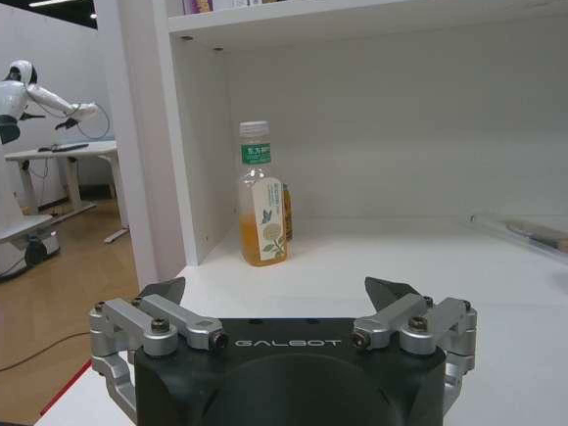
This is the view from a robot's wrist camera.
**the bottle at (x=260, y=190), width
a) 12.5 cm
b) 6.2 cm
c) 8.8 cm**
b

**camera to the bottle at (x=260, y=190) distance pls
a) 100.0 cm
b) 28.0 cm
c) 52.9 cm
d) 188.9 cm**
c

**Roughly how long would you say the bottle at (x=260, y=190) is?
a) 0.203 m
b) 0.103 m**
a

